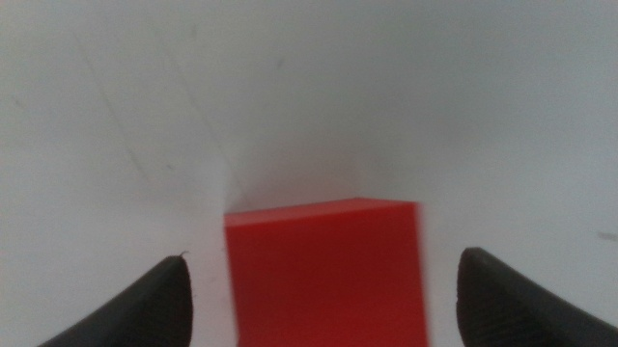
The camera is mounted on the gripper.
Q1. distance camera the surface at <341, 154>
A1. Maybe 16.7 centimeters.

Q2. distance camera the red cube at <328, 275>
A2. Maybe 11.9 centimeters.

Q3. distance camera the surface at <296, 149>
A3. Maybe 16.5 centimeters.

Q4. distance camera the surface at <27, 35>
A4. Maybe 14.0 centimeters.

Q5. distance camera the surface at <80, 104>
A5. Maybe 14.4 centimeters.

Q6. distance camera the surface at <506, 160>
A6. Maybe 17.5 centimeters.

